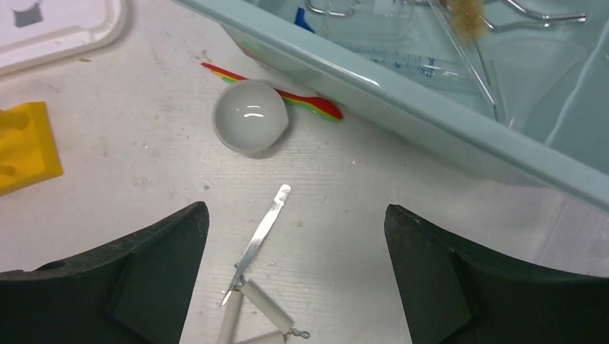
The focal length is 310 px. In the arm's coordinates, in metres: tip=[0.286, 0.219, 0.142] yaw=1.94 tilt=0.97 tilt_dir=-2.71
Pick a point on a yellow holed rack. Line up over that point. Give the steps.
Yellow holed rack: pixel (30, 165)
Going straight down, the gripper lands at: (313, 206)
Offset right in the image ≈ -0.270 m
Offset up in the image ≈ 0.039 m
Image right, in the arm's axes = (cos(yaw), sin(yaw)) = (cos(1.94), sin(1.94)) = (-0.361, 0.933)
Image up, in the arm's axes = (-sin(yaw), cos(yaw)) = (-0.933, -0.361)
Move = offset right * image right + offset up * image up = -0.270 * (-0.361, 0.933) + 0.039 * (-0.933, -0.361) = (0.061, -0.266) m
Target = tip + move = (0.286, 0.219) + (0.061, -0.266) = (0.347, -0.047) m
Length of the move = sqrt(0.061^2 + (-0.266)^2) = 0.273 m
Lined up before moving (within 0.02 m)? 0.273 >= 0.02, so no
